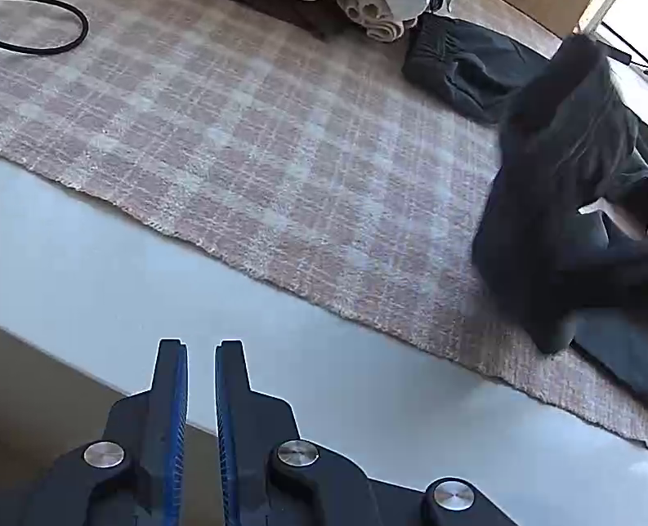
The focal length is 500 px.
**Question:** does the spot at column 306, row 150 exceed 100 mm in distance from the camera
True or false?
**Answer:** true

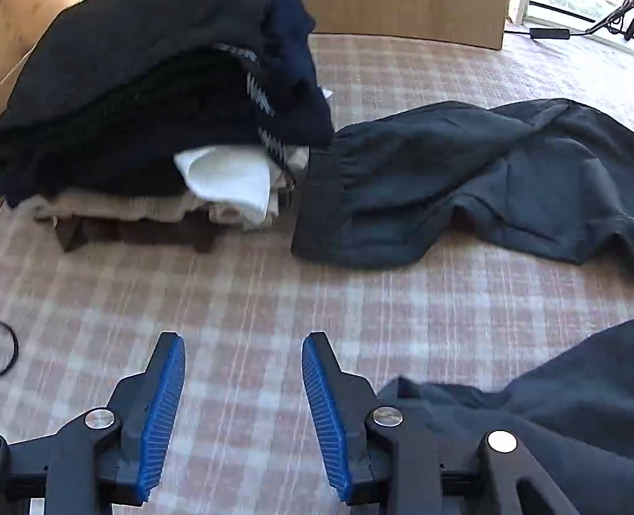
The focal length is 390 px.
**Question:** does the spot at column 350, row 313 exceed 120 mm in distance from the camera
True or false?
**Answer:** true

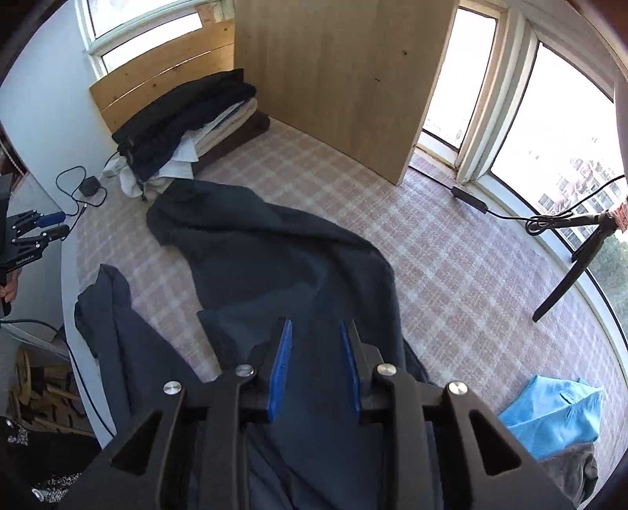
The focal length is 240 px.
**Question:** does the spot at column 269, row 182 exceed 800 mm in distance from the camera
True or false?
**Answer:** false

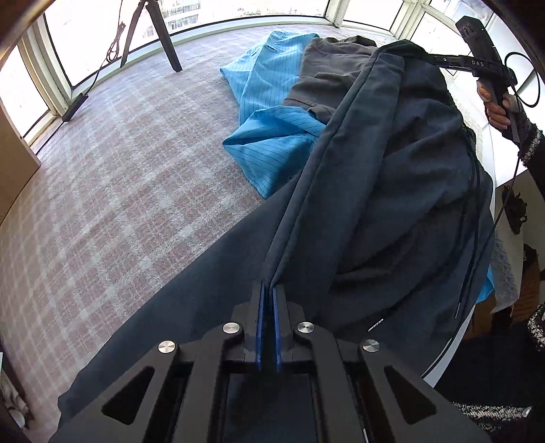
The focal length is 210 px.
**Question:** does the spot at column 265, row 213 exceed 300 mm in distance from the camera
True or false?
**Answer:** false

